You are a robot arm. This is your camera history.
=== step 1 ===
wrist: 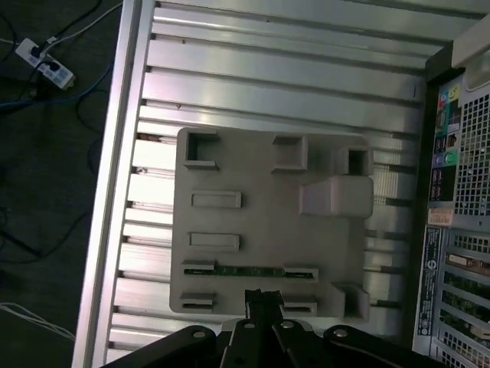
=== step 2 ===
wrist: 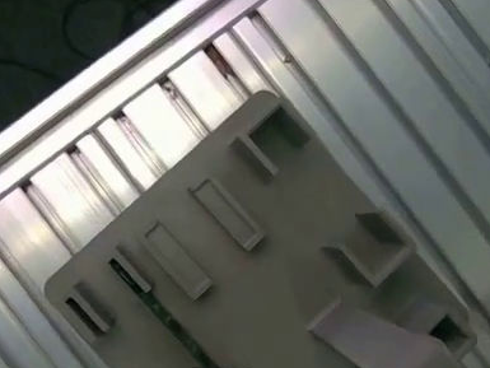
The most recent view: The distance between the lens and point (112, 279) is 327 mm.
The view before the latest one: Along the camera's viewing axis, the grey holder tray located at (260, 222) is 339 mm out.
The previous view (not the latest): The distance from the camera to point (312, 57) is 356 mm.
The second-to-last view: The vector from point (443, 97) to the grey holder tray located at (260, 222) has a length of 244 mm.
